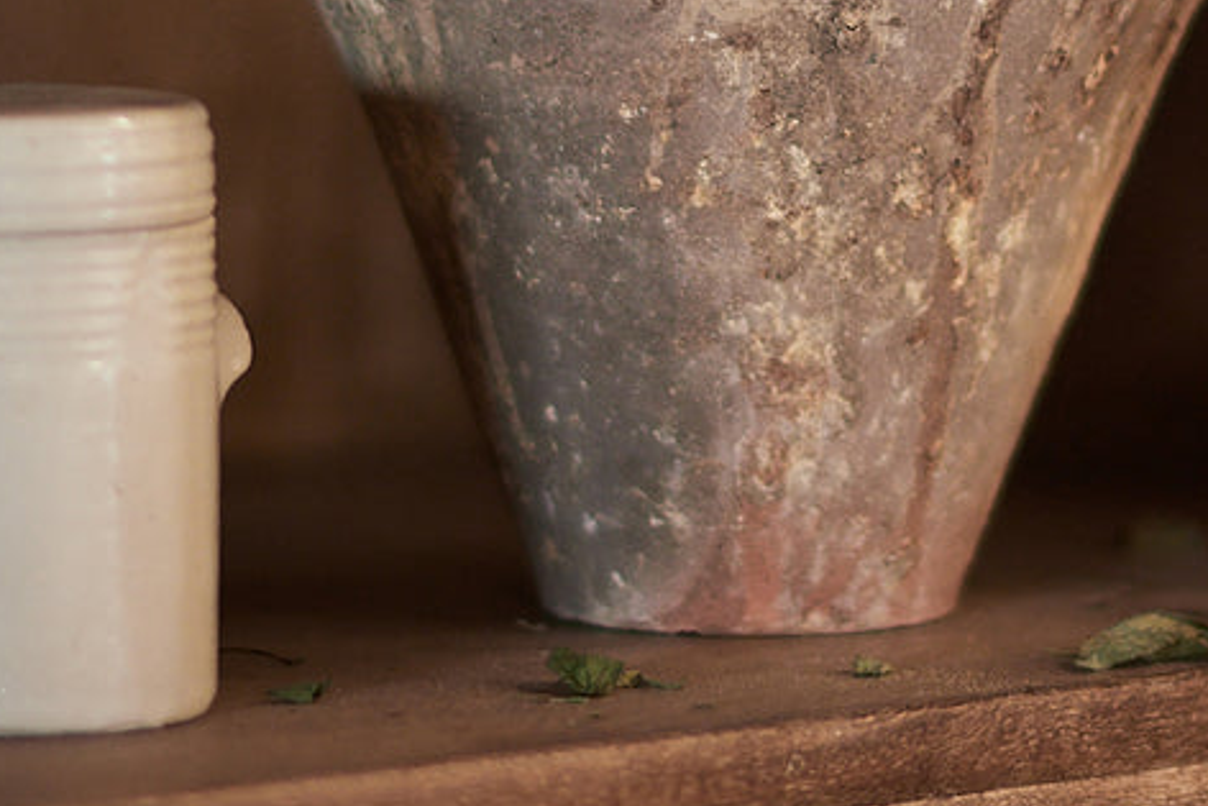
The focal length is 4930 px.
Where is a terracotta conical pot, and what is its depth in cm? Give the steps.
Position in the image: (758, 216)
Edge pixels: (428, 267), (1124, 157)
Span in the image = √((1124 - 428)² + (267 - 157)²) = 705 px
Actual span ≈ 12.0 cm
Depth = focal length · actual span / span in the image = 4930 · 12.0 / 705 = 83.9 cm
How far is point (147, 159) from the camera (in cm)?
79.0
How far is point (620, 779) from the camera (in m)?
0.775
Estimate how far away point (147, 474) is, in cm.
79.0
